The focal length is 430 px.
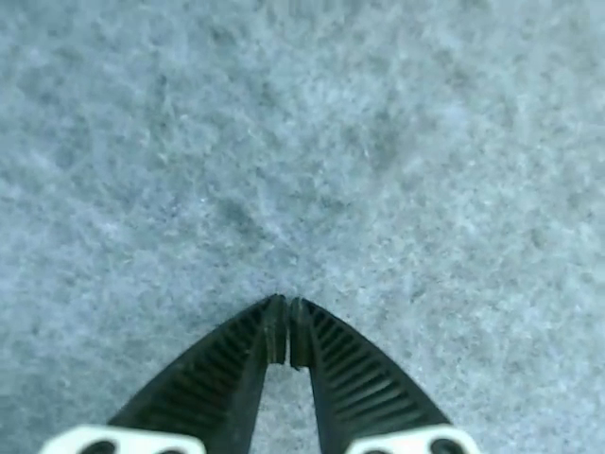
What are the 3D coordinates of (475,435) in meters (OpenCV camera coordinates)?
(0.051, 0.065, 0.133)

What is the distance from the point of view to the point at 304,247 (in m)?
0.115

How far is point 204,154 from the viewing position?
10.7cm

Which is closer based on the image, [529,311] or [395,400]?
[395,400]

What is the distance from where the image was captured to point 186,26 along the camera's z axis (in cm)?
10.2

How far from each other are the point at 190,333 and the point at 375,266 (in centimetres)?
5.3

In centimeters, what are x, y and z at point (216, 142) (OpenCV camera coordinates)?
(-2.4, -2.1, 10.7)

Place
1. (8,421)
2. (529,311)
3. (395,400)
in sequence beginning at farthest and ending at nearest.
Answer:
(529,311), (8,421), (395,400)

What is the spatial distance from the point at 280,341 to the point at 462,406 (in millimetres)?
63

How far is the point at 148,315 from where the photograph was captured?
0.363 feet

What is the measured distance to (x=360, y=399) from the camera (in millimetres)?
86

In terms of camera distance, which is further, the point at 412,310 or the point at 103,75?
the point at 412,310

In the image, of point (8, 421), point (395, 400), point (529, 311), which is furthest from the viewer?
point (529, 311)

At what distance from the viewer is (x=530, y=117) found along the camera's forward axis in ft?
0.399

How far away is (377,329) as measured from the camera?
0.401ft

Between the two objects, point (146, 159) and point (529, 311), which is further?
point (529, 311)

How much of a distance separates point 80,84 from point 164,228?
3.8cm

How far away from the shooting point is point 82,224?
10.4cm

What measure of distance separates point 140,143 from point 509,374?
125 mm

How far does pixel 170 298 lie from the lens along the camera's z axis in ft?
0.364

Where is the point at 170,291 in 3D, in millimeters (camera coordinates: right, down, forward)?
(-37, 17, 111)
